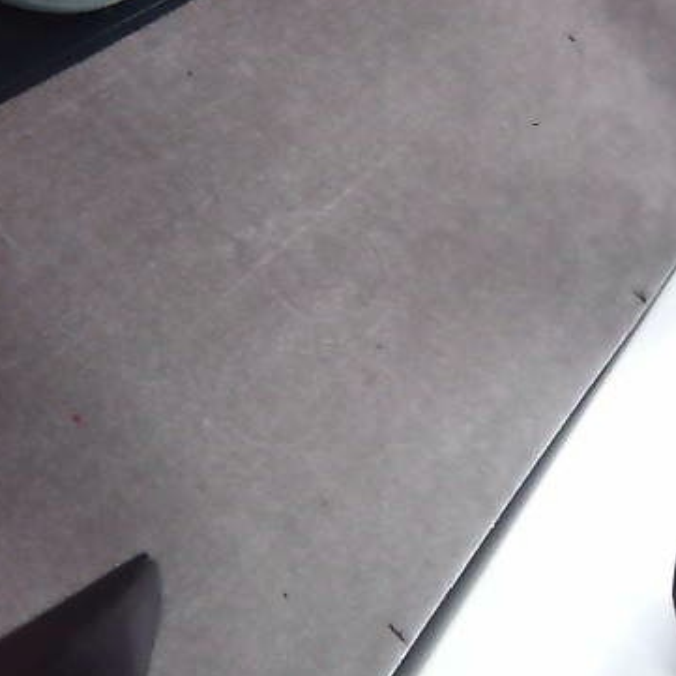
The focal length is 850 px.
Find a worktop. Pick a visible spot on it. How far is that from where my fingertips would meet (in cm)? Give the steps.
Where the fingertips would meet: pixel (427, 574), depth ≈ 12.3 cm
Worktop: pixel (296, 294), depth ≈ 35.4 cm
Ahead = object depth - fingertip depth = 35.4 - 12.3 = 23.1 cm
Right of the fingertips ≈ -5.3 cm
Down from the fingertips ≈ -6.1 cm
Straight-line distance = √(ahead² + right² + down²) = √(23.1² + (-5.3)² + (-6.1)²) = 24.5 cm
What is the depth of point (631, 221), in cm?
45.7
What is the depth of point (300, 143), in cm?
38.2
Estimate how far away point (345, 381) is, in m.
0.35
